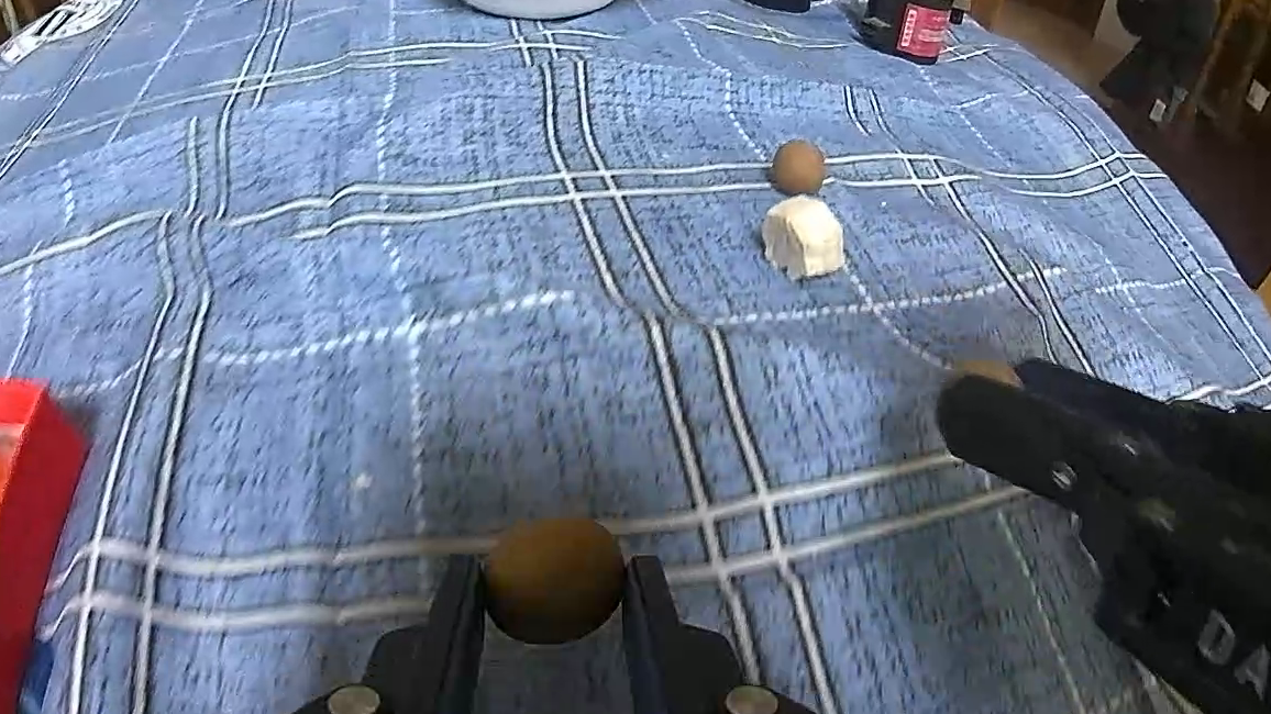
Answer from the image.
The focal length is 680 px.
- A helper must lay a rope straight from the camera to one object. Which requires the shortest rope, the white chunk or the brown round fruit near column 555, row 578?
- the brown round fruit
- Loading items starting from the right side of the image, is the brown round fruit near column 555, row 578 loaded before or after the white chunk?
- after
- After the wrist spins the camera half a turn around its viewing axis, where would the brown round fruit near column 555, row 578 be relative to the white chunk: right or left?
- right
